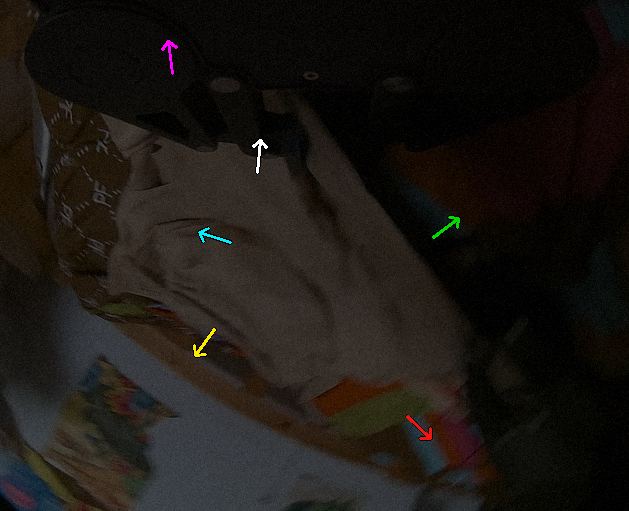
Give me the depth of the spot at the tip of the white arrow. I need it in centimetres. 8.8
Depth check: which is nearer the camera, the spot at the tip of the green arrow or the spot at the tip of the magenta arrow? spot at the tip of the magenta arrow
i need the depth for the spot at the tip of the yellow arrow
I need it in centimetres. 56.9
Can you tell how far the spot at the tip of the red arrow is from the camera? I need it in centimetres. 43.8
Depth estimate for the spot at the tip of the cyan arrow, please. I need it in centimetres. 30.6
